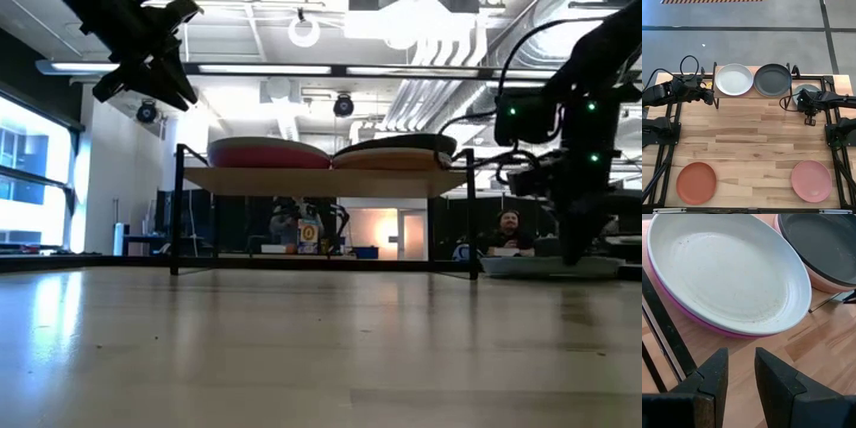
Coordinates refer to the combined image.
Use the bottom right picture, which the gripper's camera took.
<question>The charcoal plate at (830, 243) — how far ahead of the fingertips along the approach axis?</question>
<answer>29.6 cm</answer>
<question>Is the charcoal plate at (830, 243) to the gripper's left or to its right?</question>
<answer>right</answer>
